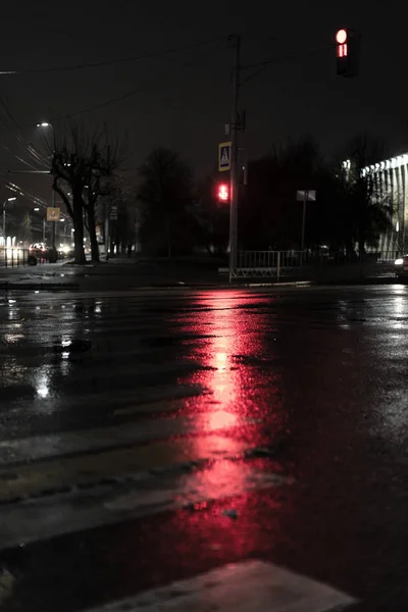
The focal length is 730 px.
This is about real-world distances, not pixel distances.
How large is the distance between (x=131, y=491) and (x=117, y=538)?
2.43ft

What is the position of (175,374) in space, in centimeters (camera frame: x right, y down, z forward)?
(-33, 82, 864)

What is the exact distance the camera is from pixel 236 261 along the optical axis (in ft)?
108

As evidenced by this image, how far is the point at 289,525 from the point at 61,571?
1.30 m

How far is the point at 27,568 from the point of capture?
3521 mm

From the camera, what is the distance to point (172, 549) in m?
3.75

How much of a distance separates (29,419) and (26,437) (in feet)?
1.90

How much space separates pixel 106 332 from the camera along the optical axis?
12875 millimetres

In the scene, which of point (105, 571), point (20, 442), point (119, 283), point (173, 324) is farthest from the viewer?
point (119, 283)

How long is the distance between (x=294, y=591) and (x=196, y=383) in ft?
15.8

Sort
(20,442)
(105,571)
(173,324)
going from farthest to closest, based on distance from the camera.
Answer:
(173,324) > (20,442) > (105,571)

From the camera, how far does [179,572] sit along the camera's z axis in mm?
3494

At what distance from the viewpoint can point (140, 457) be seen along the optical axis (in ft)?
17.5

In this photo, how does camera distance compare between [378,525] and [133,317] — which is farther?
[133,317]

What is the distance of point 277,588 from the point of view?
3377 mm

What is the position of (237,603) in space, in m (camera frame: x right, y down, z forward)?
(0.15, 1.33, 3.25)

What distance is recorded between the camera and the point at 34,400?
7.25 meters

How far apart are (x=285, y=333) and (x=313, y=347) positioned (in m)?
1.79

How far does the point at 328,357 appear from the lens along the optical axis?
32.9 feet

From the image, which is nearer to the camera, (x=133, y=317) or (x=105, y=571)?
(x=105, y=571)

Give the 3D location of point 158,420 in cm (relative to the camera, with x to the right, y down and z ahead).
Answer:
(-40, 101, 644)

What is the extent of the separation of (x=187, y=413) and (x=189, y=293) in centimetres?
1876

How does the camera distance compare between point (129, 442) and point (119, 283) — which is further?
point (119, 283)
